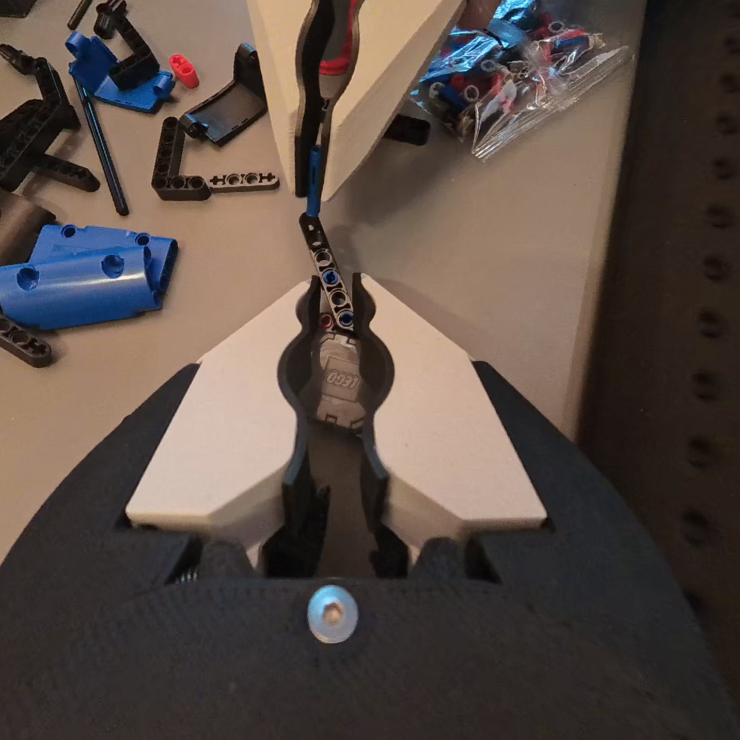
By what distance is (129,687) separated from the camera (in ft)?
0.149

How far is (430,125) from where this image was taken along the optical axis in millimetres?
184

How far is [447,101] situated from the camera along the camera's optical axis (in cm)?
18.1

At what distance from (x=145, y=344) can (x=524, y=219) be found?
0.164 m

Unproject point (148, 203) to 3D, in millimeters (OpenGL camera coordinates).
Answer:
(-99, 75, -170)

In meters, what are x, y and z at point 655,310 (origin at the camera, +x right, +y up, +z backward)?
(0.097, 0.022, -0.151)

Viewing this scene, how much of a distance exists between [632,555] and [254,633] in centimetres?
5.2

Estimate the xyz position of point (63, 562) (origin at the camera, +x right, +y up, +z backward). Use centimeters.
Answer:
(-4.3, -2.6, -5.8)

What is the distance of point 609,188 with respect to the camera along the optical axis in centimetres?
18.0

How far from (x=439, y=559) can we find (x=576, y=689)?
19 millimetres

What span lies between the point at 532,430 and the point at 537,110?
0.169 m

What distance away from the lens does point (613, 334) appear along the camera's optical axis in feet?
0.515

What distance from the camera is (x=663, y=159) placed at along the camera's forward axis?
0.167m

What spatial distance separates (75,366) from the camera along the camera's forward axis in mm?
154

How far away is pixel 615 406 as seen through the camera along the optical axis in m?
0.149

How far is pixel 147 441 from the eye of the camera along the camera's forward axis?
0.244 feet
